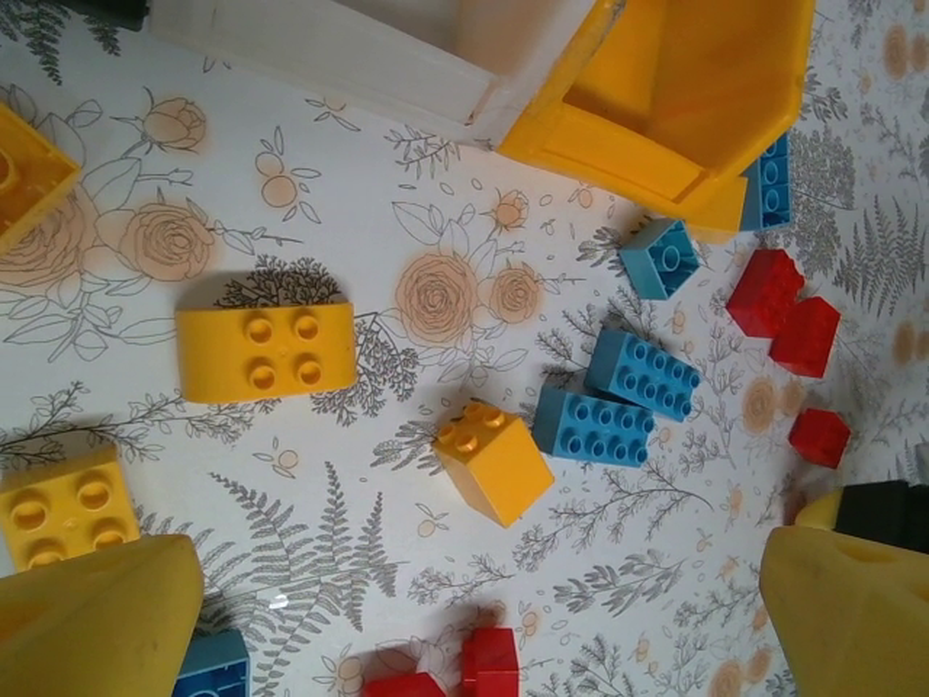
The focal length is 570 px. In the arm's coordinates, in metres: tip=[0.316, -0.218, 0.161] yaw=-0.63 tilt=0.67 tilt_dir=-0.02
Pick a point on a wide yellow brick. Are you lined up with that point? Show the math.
Wide yellow brick: at (269, 353)
Going straight down, the gripper lands at: (270, 416)
Gap right in the image ~ -0.004 m
Gap up in the image ~ 0.026 m
Image right, in the arm's axes = (cos(yaw), sin(yaw)) = (cos(-0.63), sin(-0.63)) = (0.808, -0.589)
Image up, in the arm's axes = (-sin(yaw), cos(yaw)) = (0.589, 0.808)
Move = gap right * image right + gap up * image up = -0.004 * (0.808, -0.589) + 0.026 * (0.589, 0.808) = (0.012, 0.023) m
Goal = tip + move = (0.316, -0.218) + (0.012, 0.023) = (0.328, -0.195) m
Length of the move = sqrt(0.012**2 + 0.023**2) = 0.026 m
Lined up (within 0.02 m)? 0.026 >= 0.02, so no
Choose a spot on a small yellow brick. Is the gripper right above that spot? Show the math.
Small yellow brick: at (494, 459)
Going straight down, the gripper lands at: (270, 416)
Gap right in the image ~ 0.081 m
Gap up in the image ~ -0.024 m
Image right, in the arm's axes = (cos(yaw), sin(yaw)) = (cos(-0.63), sin(-0.63)) = (0.808, -0.589)
Image up, in the arm's axes = (-sin(yaw), cos(yaw)) = (0.589, 0.808)
Move = gap right * image right + gap up * image up = 0.081 * (0.808, -0.589) + (-0.024) * (0.589, 0.808) = (0.051, -0.067) m
Goal = tip + move = (0.316, -0.218) + (0.051, -0.067) = (0.367, -0.285) m
Length of the move = sqrt(0.051**2 + (-0.067)**2) = 0.084 m
Lined up (within 0.02 m)? 0.084 >= 0.02, so no
